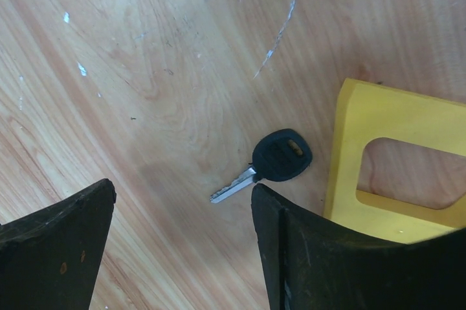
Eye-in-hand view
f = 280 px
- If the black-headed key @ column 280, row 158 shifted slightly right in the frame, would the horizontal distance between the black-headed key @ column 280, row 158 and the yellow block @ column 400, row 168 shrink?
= yes
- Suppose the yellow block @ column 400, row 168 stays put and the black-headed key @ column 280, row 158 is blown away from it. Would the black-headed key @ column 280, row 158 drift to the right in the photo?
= no
